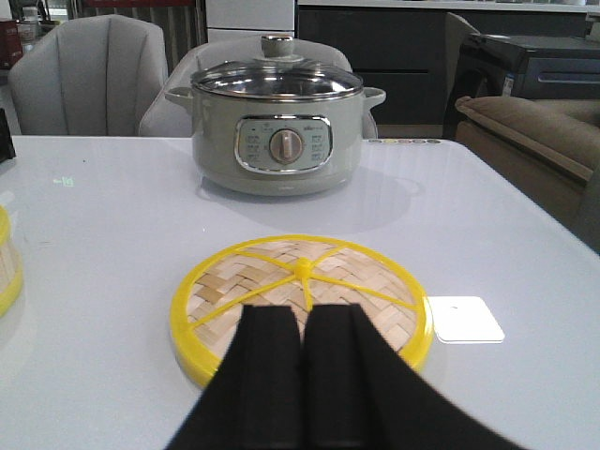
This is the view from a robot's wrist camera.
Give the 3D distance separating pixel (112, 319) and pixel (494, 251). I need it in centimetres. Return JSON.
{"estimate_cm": 40.6}
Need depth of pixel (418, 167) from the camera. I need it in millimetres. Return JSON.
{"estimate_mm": 774}
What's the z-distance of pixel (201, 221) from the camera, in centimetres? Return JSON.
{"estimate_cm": 57.0}
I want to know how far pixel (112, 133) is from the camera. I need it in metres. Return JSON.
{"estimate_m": 1.432}
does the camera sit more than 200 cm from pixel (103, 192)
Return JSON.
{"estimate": false}
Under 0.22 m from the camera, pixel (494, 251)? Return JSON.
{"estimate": false}
